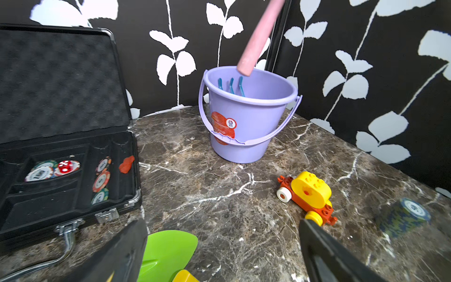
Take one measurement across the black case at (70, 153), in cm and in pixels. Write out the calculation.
Actual span: about 33.7 cm
Endpoints: (70, 27), (70, 223)
Apparent span = 223 - 27 = 196 px
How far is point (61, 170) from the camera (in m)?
0.310
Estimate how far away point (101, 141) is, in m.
0.381
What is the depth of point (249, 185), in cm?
36.1
